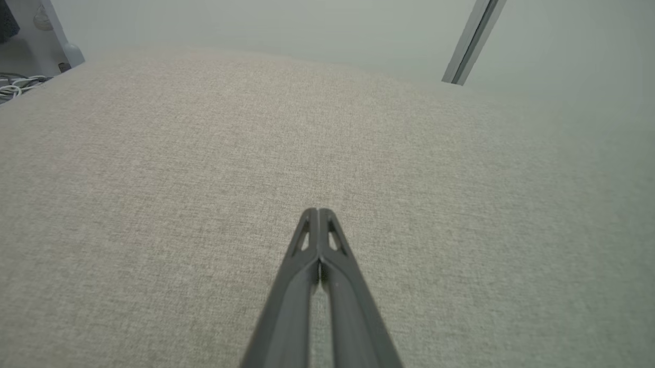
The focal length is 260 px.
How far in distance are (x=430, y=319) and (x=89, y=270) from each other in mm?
179

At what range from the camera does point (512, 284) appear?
150mm

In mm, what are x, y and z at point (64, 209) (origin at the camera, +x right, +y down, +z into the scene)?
(-160, 15, 149)

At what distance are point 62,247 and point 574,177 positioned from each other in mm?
393

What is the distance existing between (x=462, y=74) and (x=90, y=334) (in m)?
0.821

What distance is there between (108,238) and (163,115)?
0.416 feet

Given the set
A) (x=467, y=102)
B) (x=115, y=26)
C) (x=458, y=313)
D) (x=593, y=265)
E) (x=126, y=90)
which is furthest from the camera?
(x=115, y=26)

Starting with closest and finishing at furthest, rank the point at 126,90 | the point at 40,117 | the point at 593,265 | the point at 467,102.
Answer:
the point at 593,265
the point at 40,117
the point at 126,90
the point at 467,102

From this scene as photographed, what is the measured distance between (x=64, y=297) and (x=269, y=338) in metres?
0.133

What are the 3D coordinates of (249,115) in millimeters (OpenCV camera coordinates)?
(-71, -62, 238)

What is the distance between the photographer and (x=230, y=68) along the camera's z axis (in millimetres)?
320

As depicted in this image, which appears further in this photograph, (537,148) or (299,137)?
(537,148)

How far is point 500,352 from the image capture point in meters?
0.126

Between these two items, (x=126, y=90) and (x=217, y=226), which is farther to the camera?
(x=126, y=90)

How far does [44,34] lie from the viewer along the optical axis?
109.5 centimetres

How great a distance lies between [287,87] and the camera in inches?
11.43

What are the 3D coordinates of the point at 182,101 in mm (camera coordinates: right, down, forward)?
(-137, -78, 245)

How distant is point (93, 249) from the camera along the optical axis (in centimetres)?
13.4

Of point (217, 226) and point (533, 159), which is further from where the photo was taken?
point (533, 159)

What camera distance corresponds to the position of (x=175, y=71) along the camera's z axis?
298 mm

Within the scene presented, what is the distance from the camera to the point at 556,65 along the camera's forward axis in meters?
0.644

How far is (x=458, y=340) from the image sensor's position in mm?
127

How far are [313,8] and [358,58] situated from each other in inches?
5.98
